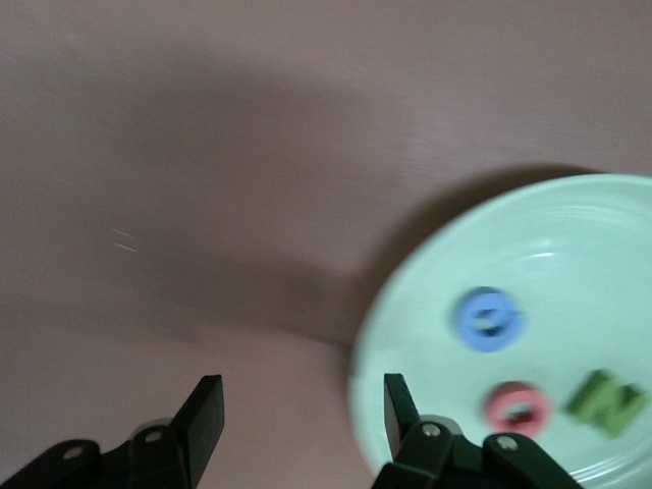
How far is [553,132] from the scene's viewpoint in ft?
0.57

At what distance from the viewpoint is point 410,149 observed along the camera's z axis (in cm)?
17.8

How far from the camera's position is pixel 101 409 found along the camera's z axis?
0.710 ft

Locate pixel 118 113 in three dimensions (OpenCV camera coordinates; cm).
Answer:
(-9.4, -5.9, 17.5)

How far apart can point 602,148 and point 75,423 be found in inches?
11.99

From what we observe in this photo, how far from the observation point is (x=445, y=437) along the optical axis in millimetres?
107

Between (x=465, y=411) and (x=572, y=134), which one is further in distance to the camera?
(x=465, y=411)

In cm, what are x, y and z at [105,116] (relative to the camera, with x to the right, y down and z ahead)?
(-10.0, -5.8, 17.6)

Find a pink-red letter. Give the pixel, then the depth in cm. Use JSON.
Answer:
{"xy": [518, 408], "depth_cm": 20.8}

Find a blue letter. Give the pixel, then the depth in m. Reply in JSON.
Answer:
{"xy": [489, 320], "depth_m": 0.191}

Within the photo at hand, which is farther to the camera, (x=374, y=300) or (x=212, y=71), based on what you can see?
(x=374, y=300)

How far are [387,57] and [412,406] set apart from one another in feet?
0.46

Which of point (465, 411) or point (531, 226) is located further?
point (465, 411)

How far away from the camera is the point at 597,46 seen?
16.5 centimetres

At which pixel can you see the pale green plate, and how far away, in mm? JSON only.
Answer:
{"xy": [572, 255], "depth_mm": 185}

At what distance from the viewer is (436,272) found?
0.18 metres

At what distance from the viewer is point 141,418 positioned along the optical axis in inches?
8.56

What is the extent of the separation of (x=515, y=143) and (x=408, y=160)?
4.9cm

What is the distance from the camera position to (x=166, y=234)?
0.622 feet

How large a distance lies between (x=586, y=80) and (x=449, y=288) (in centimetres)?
10.8
